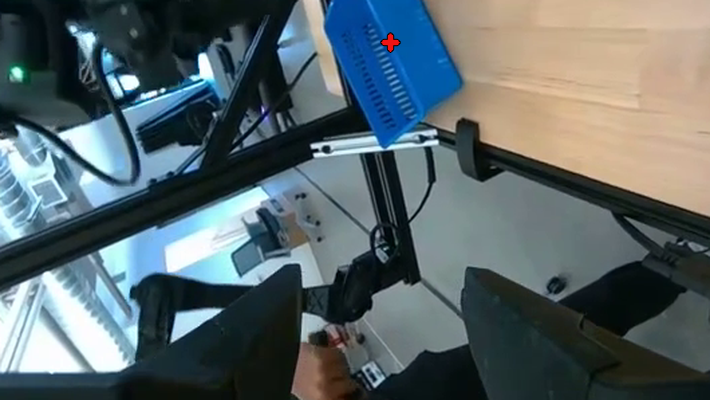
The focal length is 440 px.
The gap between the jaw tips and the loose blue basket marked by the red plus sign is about 317 mm.
